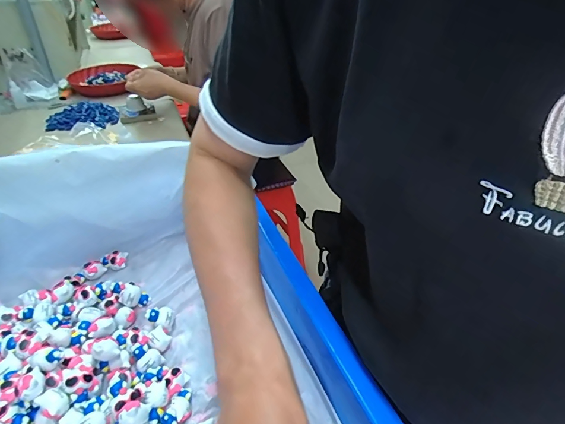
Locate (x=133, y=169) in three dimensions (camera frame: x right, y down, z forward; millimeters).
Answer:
(-181, -52, 452)

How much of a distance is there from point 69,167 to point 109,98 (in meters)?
0.84

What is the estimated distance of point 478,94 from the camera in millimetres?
152

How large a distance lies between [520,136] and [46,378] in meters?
0.41

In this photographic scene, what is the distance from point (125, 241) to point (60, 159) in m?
0.14

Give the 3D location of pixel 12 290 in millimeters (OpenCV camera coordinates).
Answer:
(-350, 102, 481)

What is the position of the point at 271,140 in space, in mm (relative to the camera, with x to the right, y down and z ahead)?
(-9, -59, 308)

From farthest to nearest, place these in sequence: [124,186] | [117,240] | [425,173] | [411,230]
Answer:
[117,240] > [124,186] > [411,230] > [425,173]

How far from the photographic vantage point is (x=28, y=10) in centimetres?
115.3

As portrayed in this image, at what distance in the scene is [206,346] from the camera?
411 mm

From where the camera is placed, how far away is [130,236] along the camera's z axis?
509mm

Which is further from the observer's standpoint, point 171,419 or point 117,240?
point 117,240

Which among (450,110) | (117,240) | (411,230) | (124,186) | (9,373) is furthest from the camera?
(117,240)

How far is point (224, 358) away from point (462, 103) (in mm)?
206

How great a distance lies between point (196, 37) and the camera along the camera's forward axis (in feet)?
3.00

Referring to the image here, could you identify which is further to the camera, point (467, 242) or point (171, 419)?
point (171, 419)

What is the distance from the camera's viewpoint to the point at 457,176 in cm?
16.9

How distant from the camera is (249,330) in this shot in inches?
10.13

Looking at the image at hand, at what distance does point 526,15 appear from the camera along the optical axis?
0.13 metres

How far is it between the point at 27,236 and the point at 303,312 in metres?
0.35

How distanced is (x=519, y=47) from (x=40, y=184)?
0.45m

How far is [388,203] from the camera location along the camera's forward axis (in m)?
0.21

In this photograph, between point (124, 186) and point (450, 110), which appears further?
point (124, 186)
